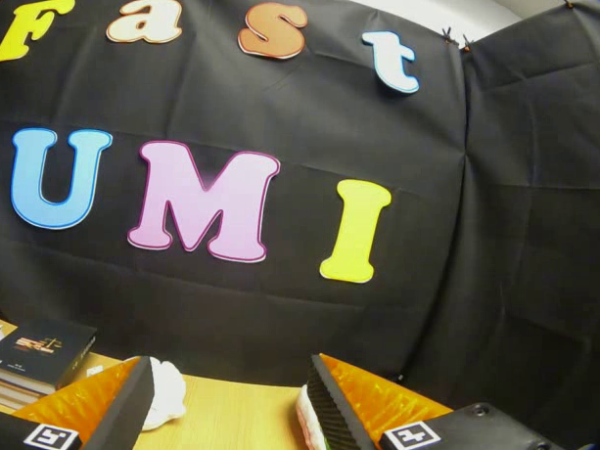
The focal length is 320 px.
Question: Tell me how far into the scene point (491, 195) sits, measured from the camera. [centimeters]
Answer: 93.0

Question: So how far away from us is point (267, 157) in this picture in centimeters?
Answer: 84.2

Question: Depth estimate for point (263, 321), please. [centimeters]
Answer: 87.0

